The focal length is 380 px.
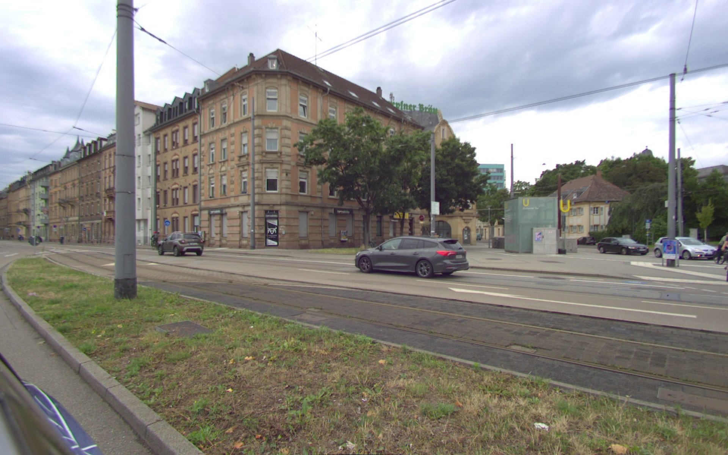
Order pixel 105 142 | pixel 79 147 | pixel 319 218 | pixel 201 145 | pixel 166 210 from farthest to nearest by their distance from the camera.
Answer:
pixel 79 147
pixel 105 142
pixel 166 210
pixel 201 145
pixel 319 218

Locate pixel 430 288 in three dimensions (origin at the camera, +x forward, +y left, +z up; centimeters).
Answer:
(1034, -198, -165)

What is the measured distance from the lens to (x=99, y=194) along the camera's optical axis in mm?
62144

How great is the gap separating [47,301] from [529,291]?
1139cm

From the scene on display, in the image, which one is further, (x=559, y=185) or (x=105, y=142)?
(x=559, y=185)

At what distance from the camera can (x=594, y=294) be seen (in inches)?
384

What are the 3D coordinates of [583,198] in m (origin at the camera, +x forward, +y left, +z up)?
(68.74, -40.92, 4.89)

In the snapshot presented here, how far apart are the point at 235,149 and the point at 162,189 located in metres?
16.3

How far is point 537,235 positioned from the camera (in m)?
26.7

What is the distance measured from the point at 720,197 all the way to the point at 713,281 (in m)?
50.8

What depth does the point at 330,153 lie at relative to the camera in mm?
32358

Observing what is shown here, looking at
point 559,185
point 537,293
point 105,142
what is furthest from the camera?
point 559,185

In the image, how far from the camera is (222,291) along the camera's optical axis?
9.85m

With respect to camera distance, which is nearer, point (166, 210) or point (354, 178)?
point (354, 178)

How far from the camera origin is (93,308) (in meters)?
6.75

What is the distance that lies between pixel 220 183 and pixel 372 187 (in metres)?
16.9

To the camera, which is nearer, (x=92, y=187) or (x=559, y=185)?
(x=92, y=187)

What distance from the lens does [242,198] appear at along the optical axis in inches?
1363

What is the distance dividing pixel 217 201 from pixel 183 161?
8999mm

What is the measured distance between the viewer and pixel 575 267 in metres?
16.6

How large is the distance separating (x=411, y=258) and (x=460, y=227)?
46586 millimetres

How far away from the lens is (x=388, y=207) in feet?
112

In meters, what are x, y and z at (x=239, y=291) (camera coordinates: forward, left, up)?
(9.94, 3.12, -1.67)
